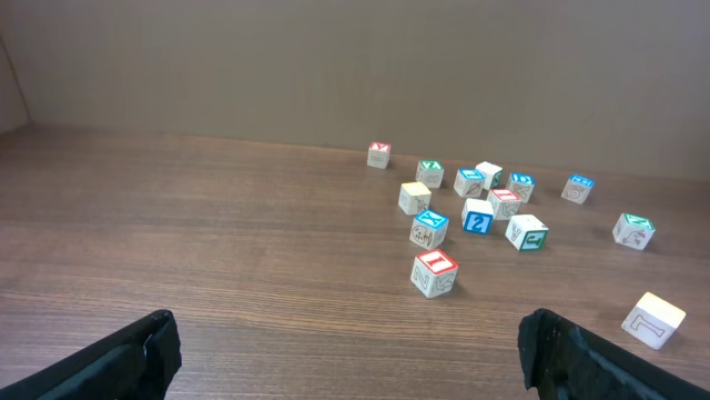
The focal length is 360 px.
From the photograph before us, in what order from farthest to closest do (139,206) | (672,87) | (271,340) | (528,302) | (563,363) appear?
(672,87)
(139,206)
(528,302)
(271,340)
(563,363)

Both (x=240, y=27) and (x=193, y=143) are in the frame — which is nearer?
(x=240, y=27)

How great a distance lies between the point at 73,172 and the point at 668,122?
0.91 meters

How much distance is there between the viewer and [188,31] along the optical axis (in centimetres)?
53.2

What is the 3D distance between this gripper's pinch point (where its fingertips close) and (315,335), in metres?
0.21

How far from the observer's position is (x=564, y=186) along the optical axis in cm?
58.0

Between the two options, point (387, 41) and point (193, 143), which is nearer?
point (387, 41)

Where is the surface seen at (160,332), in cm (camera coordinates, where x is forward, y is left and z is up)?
(8.7, 4.7, -3.2)

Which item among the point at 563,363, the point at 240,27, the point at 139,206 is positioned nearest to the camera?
the point at 563,363

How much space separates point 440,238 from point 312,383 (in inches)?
8.38

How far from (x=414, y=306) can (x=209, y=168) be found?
35.2cm

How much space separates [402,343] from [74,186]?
17.19 inches

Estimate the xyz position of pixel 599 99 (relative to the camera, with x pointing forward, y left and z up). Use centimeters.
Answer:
(57.4, -39.3, 16.4)

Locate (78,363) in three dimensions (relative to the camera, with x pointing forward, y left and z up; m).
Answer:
(0.065, 0.051, -0.030)

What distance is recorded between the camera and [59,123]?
60.1 cm

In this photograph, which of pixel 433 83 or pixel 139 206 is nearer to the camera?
pixel 139 206

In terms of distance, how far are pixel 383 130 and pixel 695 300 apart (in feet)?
1.46

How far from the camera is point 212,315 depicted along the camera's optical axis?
298 millimetres

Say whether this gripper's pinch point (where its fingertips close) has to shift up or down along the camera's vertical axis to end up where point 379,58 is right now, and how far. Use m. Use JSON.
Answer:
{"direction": "up", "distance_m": 0.252}

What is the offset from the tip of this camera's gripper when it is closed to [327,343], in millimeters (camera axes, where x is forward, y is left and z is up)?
(191, 21, -79)

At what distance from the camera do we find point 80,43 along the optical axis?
54.3 centimetres

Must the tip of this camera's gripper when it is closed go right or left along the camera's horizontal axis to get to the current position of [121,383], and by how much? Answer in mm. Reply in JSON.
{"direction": "left", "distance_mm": 47}

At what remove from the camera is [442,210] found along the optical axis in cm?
47.8

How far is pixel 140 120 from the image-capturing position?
23.65 inches

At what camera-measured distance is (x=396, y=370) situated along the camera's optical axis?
27.2 centimetres

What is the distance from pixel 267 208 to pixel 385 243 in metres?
0.15

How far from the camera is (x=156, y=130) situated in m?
0.61
